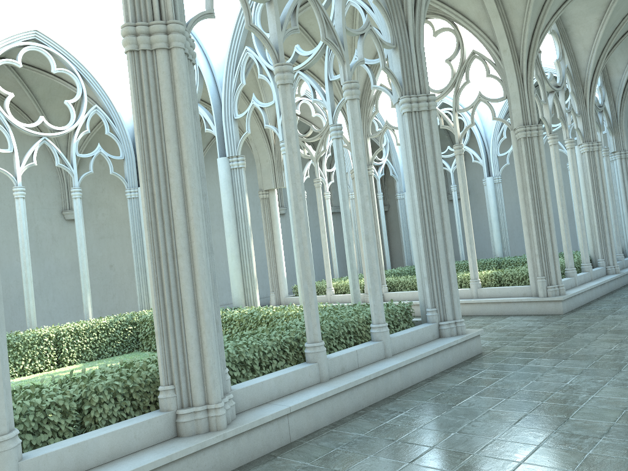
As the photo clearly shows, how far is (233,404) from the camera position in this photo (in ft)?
16.7

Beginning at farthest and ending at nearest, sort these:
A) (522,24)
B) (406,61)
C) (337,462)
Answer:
1. (522,24)
2. (406,61)
3. (337,462)

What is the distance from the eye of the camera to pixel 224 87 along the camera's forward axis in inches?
448

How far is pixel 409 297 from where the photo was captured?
558 inches

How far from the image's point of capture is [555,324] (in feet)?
33.7

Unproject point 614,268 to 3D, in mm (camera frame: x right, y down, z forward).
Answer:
(8330, 909, 15060)

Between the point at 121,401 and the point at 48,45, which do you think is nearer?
the point at 121,401

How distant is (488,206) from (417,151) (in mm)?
14149

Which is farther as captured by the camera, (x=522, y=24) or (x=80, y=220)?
(x=80, y=220)

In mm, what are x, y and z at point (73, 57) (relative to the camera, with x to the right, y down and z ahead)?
(-5847, -4324, 13244)

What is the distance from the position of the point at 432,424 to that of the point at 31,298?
990 centimetres

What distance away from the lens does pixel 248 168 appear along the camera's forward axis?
22.7 m

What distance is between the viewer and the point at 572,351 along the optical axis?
787cm

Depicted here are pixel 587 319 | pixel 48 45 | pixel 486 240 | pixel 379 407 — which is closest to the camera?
pixel 379 407

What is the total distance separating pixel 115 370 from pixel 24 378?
6.65 metres

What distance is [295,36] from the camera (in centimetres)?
1418

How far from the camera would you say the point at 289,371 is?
19.3 feet

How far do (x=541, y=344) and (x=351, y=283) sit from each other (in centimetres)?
320

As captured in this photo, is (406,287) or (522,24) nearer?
(522,24)

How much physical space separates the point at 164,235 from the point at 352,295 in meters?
5.19

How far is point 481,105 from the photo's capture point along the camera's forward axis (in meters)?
22.7

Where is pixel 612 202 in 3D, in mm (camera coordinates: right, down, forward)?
(9066, -997, 16525)

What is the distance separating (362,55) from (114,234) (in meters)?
12.9
